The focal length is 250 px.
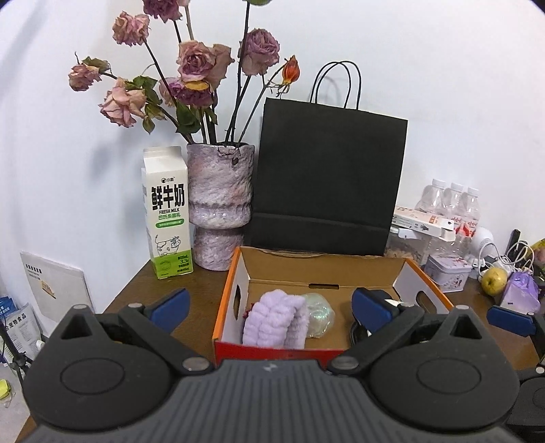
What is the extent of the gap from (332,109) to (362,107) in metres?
0.140

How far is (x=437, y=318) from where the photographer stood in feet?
0.265

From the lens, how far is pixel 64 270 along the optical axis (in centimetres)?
65.4

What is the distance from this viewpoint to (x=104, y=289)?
0.676 metres

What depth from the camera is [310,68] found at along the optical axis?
45.3 cm

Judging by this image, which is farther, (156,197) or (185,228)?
(185,228)

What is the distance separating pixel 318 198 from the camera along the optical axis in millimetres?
434

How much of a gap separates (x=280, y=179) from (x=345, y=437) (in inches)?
16.19

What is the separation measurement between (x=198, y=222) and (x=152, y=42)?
0.450 m

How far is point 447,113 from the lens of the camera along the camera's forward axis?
1.492ft

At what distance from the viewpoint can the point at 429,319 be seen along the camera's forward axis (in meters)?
0.081

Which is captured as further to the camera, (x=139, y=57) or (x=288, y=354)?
(x=139, y=57)

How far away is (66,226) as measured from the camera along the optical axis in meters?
0.607

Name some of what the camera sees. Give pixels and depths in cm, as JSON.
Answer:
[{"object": "purple fuzzy cloth", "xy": [276, 319], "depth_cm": 27.2}, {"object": "milk carton", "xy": [168, 213], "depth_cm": 40.8}, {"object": "brown table", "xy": [207, 300], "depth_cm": 40.2}, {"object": "black paper bag", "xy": [328, 178], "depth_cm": 42.1}, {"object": "open orange cardboard box", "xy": [222, 306], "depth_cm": 28.0}]

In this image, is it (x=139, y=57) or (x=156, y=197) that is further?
(x=139, y=57)

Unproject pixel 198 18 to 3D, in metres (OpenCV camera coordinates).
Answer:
(-0.164, -0.471, 0.412)

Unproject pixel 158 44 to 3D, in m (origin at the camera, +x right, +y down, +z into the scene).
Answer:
(-0.261, -0.423, 0.435)

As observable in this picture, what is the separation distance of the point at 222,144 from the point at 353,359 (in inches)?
15.91
